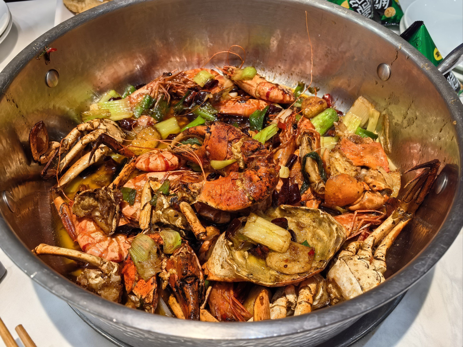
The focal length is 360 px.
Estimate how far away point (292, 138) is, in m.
0.357
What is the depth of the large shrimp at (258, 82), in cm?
43.5
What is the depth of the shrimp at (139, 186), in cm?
26.5
